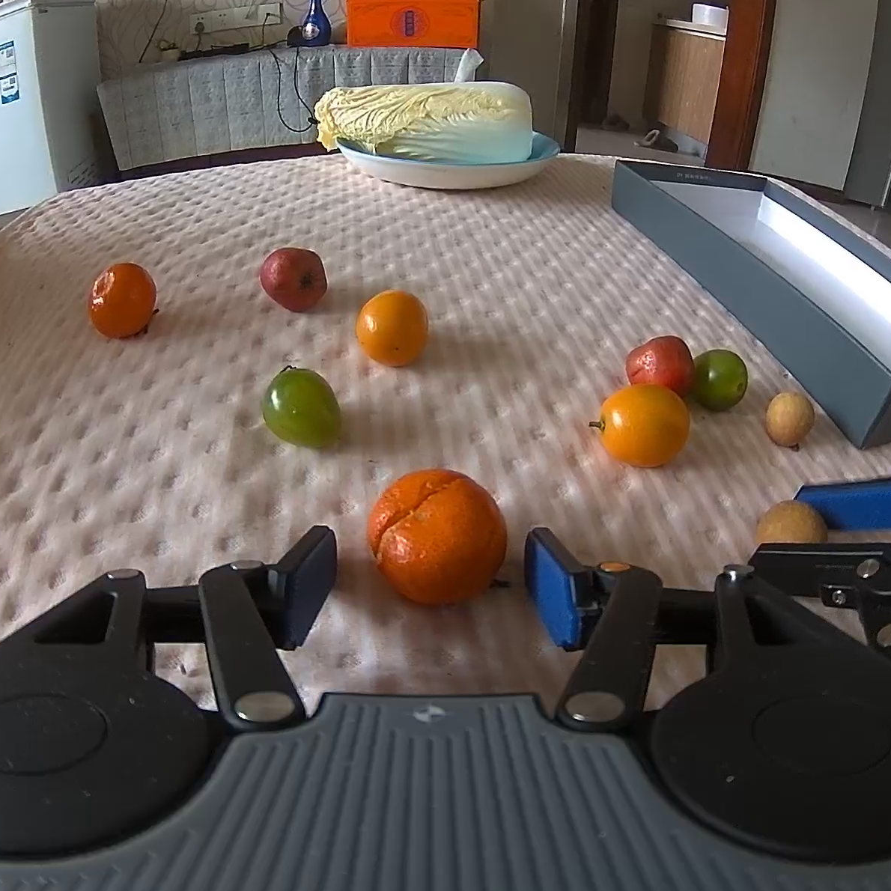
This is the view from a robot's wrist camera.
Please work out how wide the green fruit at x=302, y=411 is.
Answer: 2.9 cm
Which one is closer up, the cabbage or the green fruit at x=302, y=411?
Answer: the green fruit
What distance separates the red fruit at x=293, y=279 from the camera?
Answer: 26.8 cm
